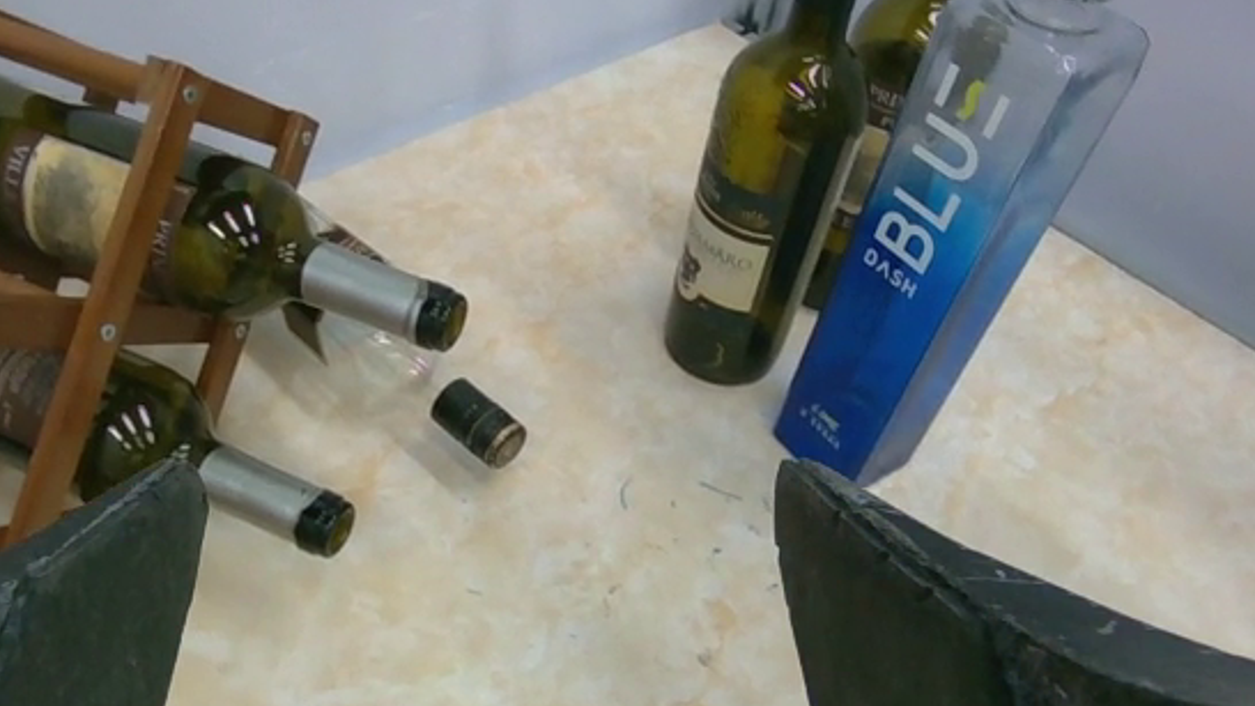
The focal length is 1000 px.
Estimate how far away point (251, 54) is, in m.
0.662
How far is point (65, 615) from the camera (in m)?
0.101
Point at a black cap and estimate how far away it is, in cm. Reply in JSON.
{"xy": [472, 417], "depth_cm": 53.0}
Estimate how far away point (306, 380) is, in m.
0.603
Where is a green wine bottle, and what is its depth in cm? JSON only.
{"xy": [897, 19], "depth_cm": 52.5}
